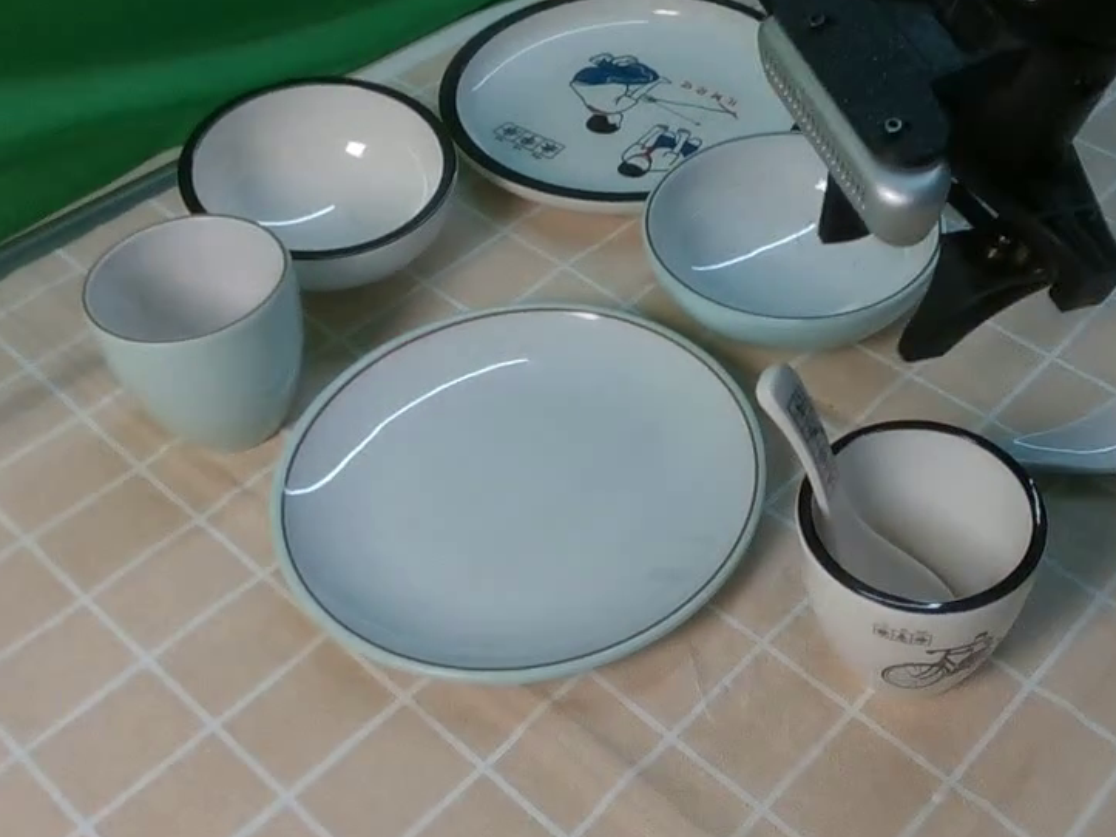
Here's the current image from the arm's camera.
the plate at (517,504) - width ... 17.9 centimeters
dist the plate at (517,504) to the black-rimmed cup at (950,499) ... 16.5 centimeters
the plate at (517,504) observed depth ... 52.5 centimeters
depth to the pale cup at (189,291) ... 53.1 centimeters
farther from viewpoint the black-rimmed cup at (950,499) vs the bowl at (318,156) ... the bowl
